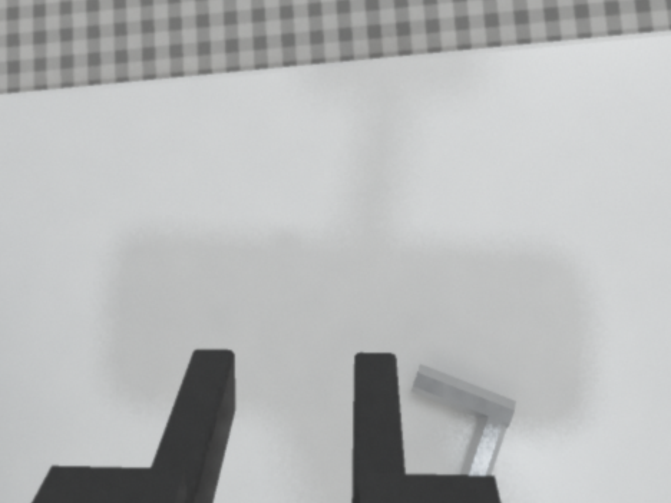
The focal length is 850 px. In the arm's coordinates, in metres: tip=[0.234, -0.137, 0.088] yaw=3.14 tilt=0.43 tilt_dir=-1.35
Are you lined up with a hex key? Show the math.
Hex key: pixel (473, 404)
Going straight down, the gripper lands at: (353, 330)
Offset right in the picture ≈ 0.035 m
Offset up in the picture ≈ -0.019 m
Picture right, in the arm's axes = (cos(yaw), sin(yaw)) = (cos(3.14), sin(3.14)) = (-1.000, 0.002)
Picture up, in the arm's axes = (-sin(yaw), cos(yaw)) = (-0.002, -1.000)
Move = offset right · picture right + offset up · picture up = 0.035 · (-1.000, 0.002) + (-0.019) · (-0.002, -1.000) = (-0.035, 0.019) m
New position = tip + move = (0.234, -0.137) + (-0.035, 0.019) = (0.199, -0.118) m
Length of the move = √((-0.035)² + 0.019²) = 0.040 m
Lined up (within 0.02 m)? 0.040 ≥ 0.02, so no
